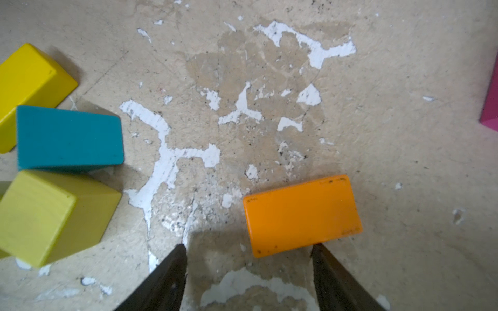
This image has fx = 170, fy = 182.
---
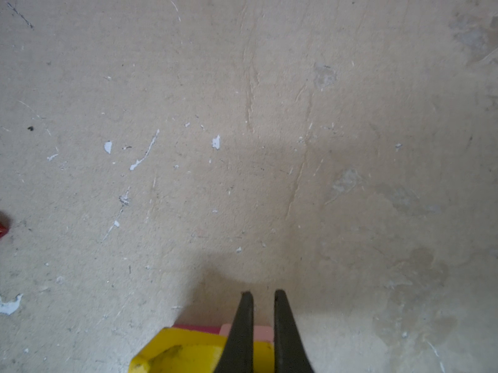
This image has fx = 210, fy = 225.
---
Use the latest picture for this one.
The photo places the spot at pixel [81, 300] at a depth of 13.2cm.
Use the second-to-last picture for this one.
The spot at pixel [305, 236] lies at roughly 8.9cm from the camera.
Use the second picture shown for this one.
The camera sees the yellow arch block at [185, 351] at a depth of 9.3cm.
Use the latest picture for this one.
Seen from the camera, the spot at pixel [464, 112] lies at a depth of 13.3cm.
